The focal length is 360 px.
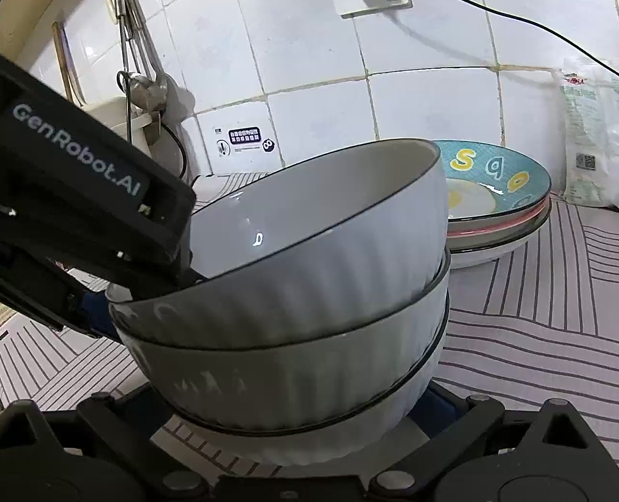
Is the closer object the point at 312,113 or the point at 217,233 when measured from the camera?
the point at 217,233

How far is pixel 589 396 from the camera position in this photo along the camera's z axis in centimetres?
11.8

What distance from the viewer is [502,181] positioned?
27.6 cm

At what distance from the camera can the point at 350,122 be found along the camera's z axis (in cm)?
42.5

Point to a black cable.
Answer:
(537, 23)

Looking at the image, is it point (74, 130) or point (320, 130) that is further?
point (320, 130)

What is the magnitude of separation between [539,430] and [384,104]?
0.392 meters

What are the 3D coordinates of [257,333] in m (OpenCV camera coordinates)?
(-0.010, 0.015, 0.064)

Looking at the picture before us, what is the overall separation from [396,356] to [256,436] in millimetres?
38

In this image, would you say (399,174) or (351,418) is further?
(399,174)

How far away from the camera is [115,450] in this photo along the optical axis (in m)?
0.056

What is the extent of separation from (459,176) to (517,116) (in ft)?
0.353

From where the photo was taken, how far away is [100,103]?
443 millimetres

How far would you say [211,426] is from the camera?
0.261 feet

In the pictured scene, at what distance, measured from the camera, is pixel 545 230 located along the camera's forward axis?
0.249m

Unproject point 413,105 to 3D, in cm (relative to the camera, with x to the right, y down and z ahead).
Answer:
(11.8, -16.7, 37.3)

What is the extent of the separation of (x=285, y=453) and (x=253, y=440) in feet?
0.035

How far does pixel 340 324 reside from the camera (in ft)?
0.219
